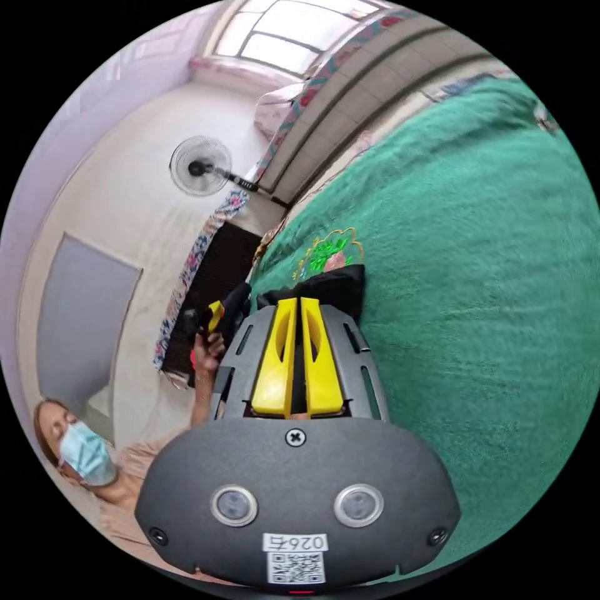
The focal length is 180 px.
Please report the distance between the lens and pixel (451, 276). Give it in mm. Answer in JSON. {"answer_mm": 131}
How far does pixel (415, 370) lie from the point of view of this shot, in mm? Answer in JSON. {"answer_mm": 138}
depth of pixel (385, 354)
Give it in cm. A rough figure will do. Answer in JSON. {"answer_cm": 18}
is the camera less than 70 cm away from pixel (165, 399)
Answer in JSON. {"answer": false}
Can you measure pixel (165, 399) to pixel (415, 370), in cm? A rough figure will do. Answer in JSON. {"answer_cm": 176}
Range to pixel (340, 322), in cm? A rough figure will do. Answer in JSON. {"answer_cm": 10}
